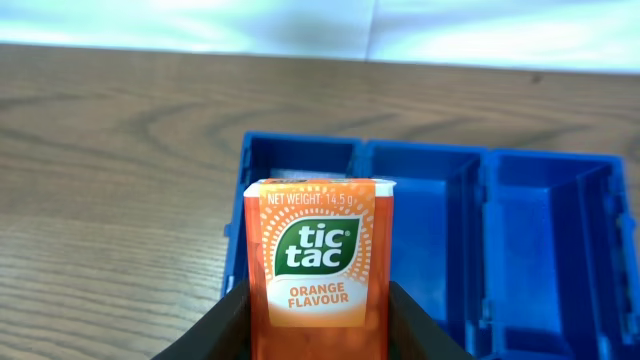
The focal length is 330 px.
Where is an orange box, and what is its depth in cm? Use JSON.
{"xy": [318, 219], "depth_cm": 6.9}
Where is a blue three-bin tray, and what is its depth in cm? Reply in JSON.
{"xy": [514, 266], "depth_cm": 30.7}
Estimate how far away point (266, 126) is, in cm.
36.2
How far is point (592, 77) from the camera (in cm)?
35.8
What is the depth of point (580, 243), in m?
0.274
